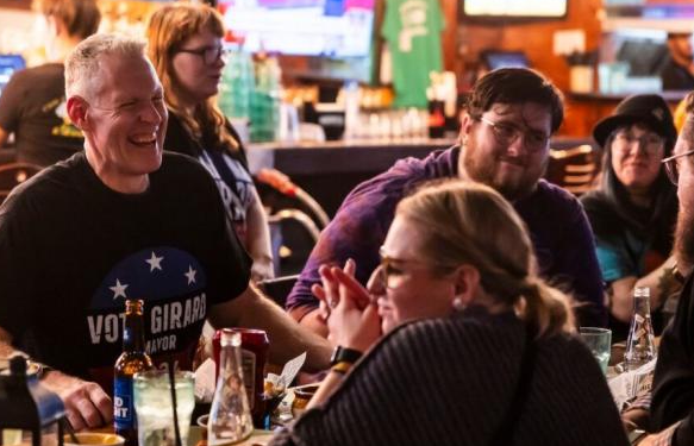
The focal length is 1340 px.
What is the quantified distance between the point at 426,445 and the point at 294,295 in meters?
1.77

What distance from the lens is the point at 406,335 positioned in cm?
191

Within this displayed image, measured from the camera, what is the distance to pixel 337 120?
8644 mm

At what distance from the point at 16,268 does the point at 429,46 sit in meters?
8.12

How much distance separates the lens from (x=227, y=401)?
2168mm

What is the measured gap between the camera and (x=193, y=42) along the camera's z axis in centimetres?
471

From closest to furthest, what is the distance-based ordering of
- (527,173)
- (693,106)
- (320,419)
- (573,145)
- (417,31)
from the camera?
(320,419) → (693,106) → (527,173) → (573,145) → (417,31)

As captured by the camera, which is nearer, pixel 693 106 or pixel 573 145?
pixel 693 106

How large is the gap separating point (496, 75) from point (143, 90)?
103 cm

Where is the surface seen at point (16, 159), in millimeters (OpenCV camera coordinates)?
(-1469, -280, 5939)

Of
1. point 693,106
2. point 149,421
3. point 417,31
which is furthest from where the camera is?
point 417,31

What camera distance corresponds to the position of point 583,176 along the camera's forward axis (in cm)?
760

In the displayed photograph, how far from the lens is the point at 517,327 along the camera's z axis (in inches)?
79.3

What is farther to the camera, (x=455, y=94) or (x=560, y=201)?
(x=455, y=94)

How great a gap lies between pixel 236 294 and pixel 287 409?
2.27ft

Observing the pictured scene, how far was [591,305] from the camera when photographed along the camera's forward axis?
3.86 meters

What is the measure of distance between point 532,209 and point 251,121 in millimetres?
4040

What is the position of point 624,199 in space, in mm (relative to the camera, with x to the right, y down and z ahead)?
(995, -85, 4830)

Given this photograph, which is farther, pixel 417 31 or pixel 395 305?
pixel 417 31

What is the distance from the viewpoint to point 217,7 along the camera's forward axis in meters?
8.09

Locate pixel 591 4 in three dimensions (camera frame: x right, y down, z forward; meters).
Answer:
(2.20, -1.98, 12.15)

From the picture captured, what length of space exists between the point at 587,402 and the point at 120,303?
138 centimetres

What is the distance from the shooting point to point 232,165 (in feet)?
15.8
